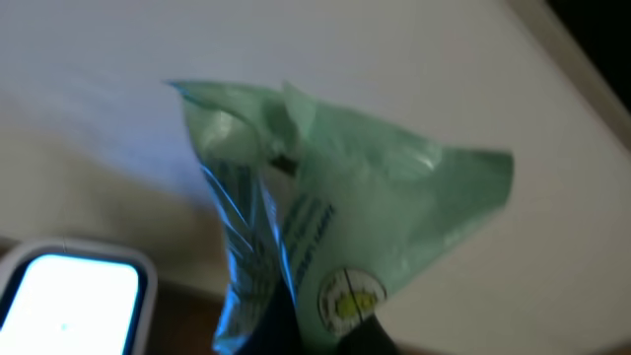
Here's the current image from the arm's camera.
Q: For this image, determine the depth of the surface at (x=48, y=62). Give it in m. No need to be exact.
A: Around 0.18 metres
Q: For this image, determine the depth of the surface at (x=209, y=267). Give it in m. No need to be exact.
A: Around 0.31 metres
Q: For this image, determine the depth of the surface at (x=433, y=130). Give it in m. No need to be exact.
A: Around 0.25 metres
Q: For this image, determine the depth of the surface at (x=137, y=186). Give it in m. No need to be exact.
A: Around 0.24 metres
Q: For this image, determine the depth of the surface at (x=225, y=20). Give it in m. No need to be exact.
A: Around 0.17 metres
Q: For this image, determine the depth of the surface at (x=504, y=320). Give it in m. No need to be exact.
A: Around 0.49 metres
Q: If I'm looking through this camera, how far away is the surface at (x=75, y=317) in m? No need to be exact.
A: Around 0.20 metres
